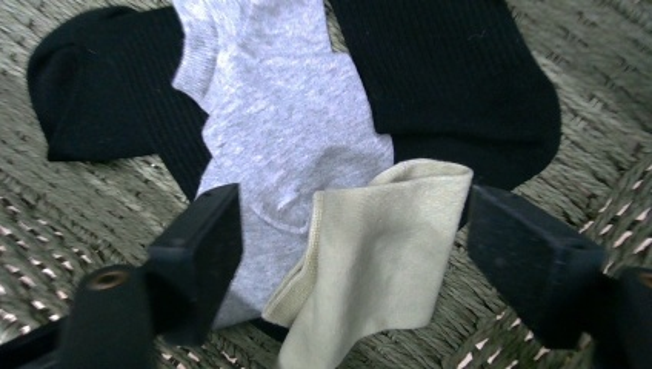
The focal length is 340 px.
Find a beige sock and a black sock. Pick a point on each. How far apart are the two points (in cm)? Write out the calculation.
Beige sock: at (359, 289), depth ≈ 14.2 cm
Black sock: at (459, 86), depth ≈ 15.1 cm
Offset across the image ≈ 10.1 cm
Depth offset = 15.1 - 14.2 = 0.9 cm
Total distance = √(offset across the image² + depth offset²) = √(10.1² + 0.9²) = 10.1 cm
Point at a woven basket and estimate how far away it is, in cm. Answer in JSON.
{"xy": [86, 211], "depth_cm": 18.2}
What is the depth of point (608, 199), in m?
0.155
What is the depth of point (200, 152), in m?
0.161
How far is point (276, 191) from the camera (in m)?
0.144
